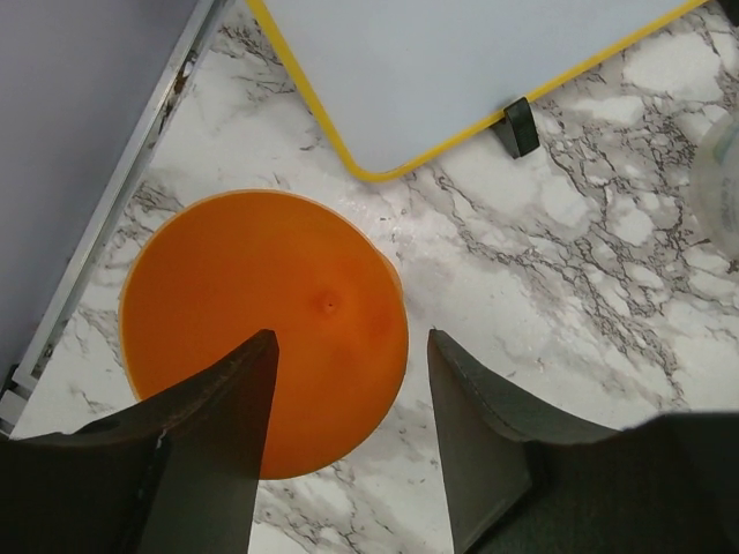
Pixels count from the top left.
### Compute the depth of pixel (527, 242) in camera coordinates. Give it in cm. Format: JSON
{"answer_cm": 28.0}

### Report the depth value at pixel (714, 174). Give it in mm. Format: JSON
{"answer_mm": 251}

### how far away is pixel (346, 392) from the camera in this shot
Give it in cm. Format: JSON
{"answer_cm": 16.7}

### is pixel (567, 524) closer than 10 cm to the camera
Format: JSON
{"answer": true}

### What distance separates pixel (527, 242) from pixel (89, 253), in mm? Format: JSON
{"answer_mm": 301}

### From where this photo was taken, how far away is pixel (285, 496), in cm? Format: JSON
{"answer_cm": 29.9}

